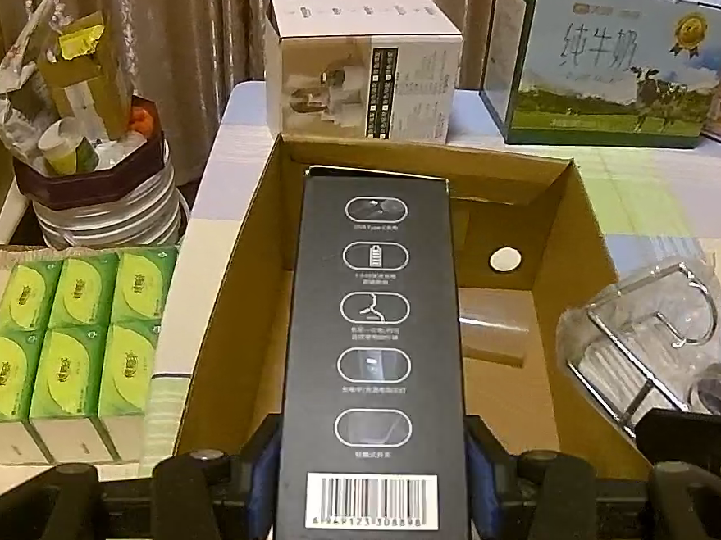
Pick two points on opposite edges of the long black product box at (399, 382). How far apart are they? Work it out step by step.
True size ~ 3.9 cm
Edges: (284, 378), (463, 385)
Apparent size = sqrt((463 - 284)**2 + (385 - 378)**2) = 179 px
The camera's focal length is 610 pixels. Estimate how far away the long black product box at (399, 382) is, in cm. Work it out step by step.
Distance from the camera = focal length * true size / apparent size = 610 * 3.9 / 179 = 13.3 cm
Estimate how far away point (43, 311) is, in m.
0.664
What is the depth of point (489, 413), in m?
0.402
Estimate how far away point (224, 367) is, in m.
0.306
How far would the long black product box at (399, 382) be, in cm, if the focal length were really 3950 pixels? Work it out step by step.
Distance from the camera = focal length * true size / apparent size = 3950 * 3.9 / 179 = 86.1 cm
